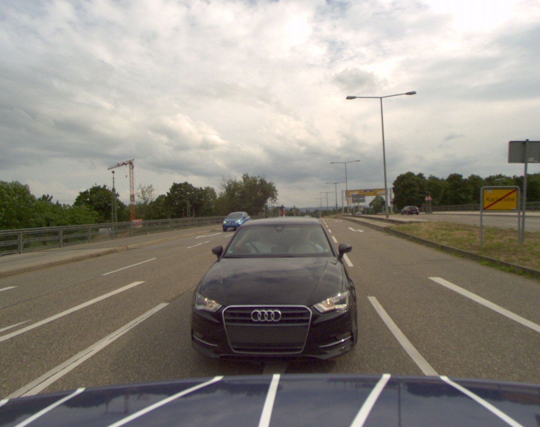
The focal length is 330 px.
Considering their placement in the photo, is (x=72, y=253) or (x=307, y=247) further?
(x=72, y=253)

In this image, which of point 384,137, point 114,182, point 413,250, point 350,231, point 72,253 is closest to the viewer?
point 413,250

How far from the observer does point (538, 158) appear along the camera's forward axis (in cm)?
867

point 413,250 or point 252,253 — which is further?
point 413,250

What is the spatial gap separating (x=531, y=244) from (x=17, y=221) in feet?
268

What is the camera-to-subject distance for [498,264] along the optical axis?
25.2 feet

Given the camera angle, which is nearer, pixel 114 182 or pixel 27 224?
pixel 114 182

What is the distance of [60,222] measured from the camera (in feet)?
226

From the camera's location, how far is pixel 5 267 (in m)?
11.4

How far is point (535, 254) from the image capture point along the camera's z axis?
8.19 metres

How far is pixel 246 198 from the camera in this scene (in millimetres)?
72017

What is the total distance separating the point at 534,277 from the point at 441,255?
149 inches

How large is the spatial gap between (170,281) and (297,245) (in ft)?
12.7

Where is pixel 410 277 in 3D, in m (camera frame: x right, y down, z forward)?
(3.22, 1.46, 7.38)

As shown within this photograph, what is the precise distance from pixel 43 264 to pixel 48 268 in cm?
64

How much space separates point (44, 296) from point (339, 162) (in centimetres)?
5834

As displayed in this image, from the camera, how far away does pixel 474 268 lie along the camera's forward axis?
26.3 ft

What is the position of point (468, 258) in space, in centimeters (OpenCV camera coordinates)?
(542, 123, 873)

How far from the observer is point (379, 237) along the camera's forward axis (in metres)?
16.3

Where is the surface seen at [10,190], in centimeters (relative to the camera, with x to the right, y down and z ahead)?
(-5409, -484, 6929)

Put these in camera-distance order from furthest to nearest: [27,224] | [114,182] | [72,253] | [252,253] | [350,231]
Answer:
[27,224], [114,182], [350,231], [72,253], [252,253]

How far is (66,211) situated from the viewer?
75995 mm

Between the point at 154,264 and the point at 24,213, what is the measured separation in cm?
7338
